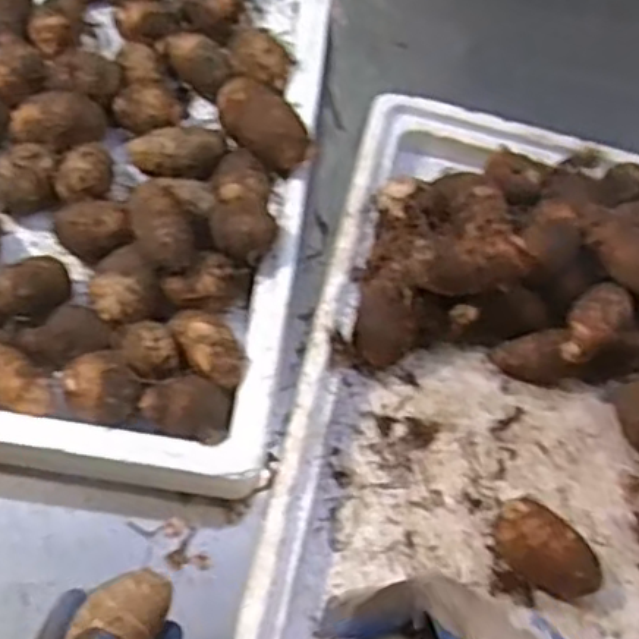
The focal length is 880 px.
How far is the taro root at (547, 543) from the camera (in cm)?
53.0
